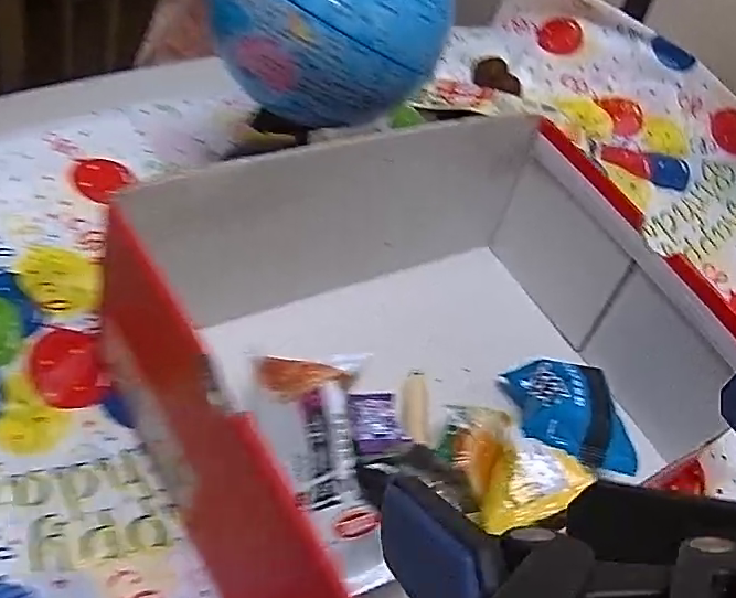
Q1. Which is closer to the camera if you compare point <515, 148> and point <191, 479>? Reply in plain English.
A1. Point <191, 479>, I think.

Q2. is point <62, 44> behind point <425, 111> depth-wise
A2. yes

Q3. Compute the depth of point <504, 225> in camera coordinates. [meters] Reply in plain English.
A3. The depth is 0.543 m.

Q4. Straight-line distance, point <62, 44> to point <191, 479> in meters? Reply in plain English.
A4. Approximately 1.795 m.

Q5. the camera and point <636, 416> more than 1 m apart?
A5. no

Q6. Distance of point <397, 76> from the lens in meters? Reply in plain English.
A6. Its depth is about 0.425 m.

